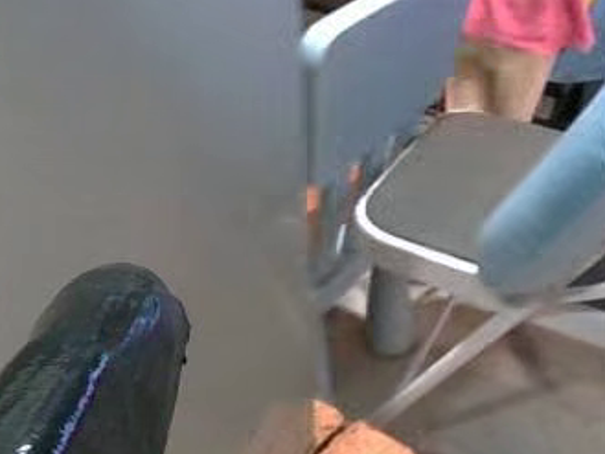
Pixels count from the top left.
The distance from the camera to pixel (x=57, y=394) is 7.0cm.
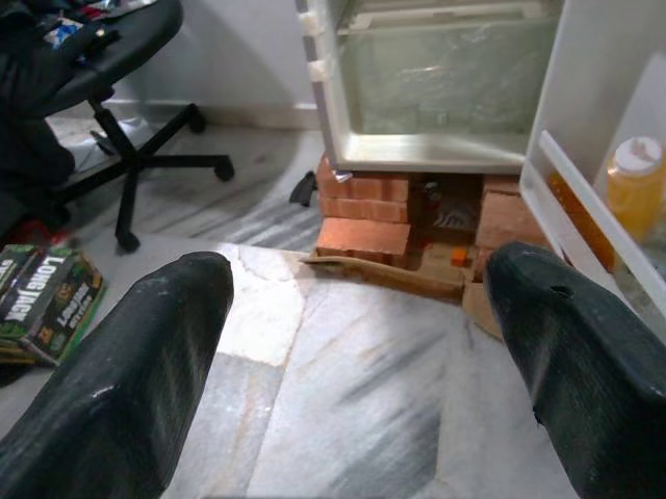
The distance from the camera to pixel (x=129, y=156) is 128.6cm.
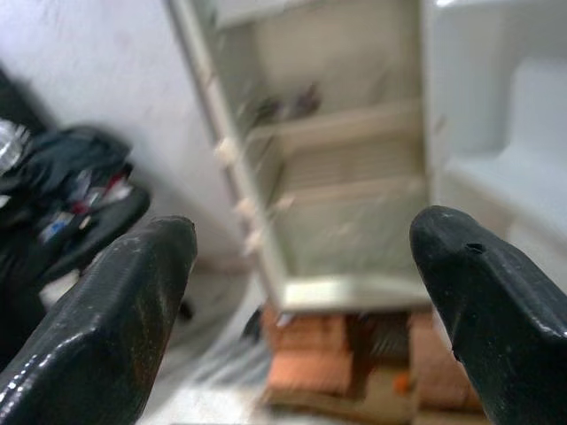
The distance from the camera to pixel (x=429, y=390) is 75.4cm.
